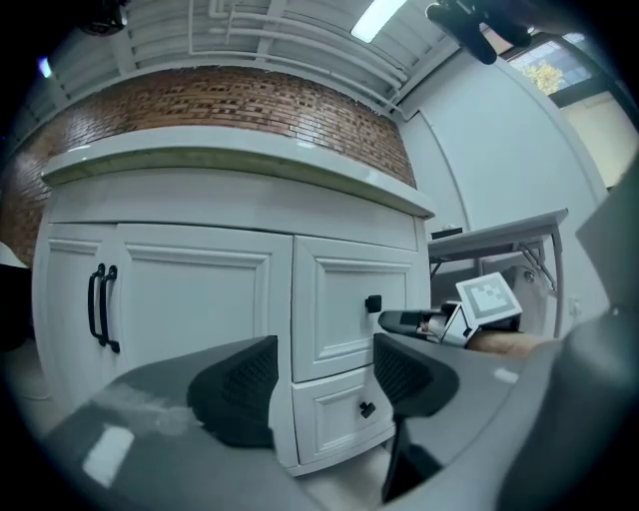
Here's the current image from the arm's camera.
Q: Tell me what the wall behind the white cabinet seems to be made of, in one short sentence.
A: The wall seems to be made of brick.
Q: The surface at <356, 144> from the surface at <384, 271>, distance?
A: 109.1 centimetres.
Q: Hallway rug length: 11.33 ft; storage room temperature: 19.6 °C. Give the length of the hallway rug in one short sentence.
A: The hallway rug is 11.33 ft long.
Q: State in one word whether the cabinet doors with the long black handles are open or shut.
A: Shut
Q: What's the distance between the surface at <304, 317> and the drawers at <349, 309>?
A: 7.8 centimetres.
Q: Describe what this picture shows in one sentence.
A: A wide-angle view past a gripper's dark jaws shows a white cabinet with doors and drawers in front of a brick wall, with a second gripper-like device and a grey table to the right.
